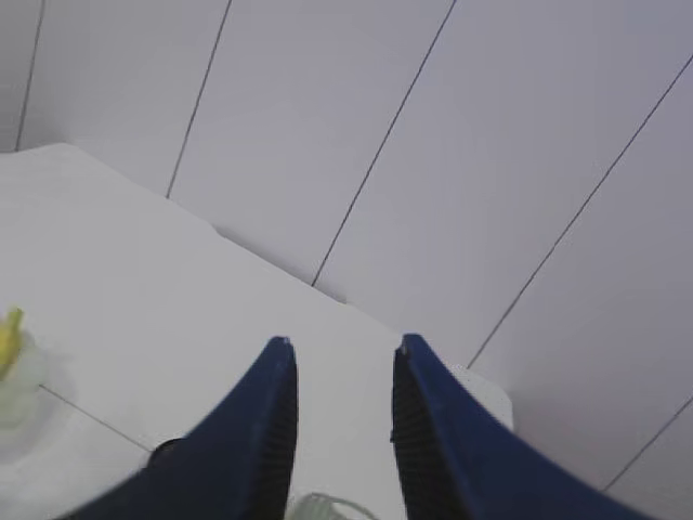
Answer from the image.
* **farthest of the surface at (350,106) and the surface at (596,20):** surface at (350,106)
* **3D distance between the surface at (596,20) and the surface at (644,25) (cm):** 7.5
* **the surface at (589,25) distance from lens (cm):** 88.1
